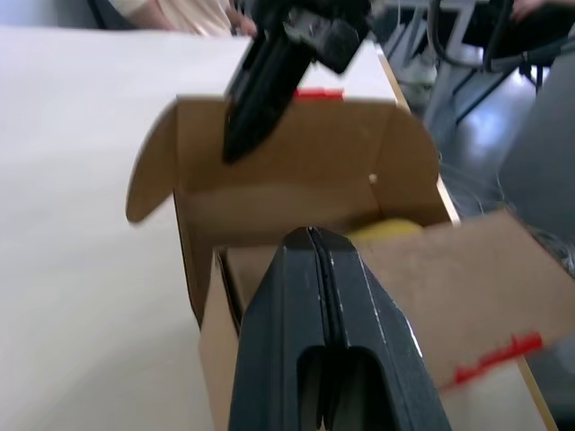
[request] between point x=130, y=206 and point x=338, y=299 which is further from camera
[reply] Point x=130, y=206
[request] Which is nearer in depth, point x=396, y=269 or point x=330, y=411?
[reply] Point x=330, y=411
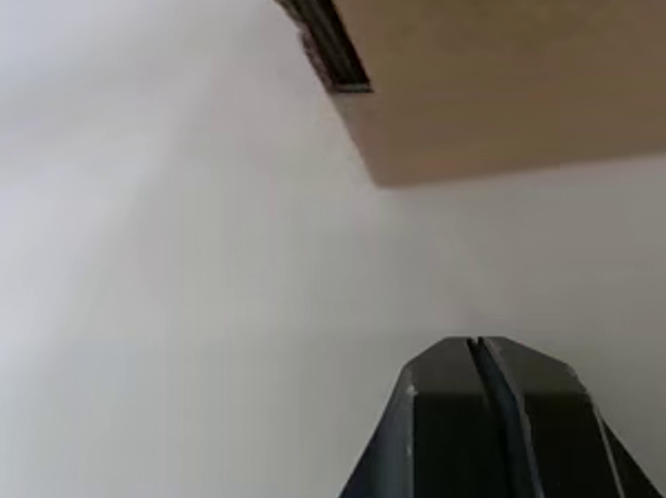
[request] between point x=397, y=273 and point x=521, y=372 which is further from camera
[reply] Point x=397, y=273
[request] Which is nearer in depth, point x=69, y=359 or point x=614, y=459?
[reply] Point x=614, y=459
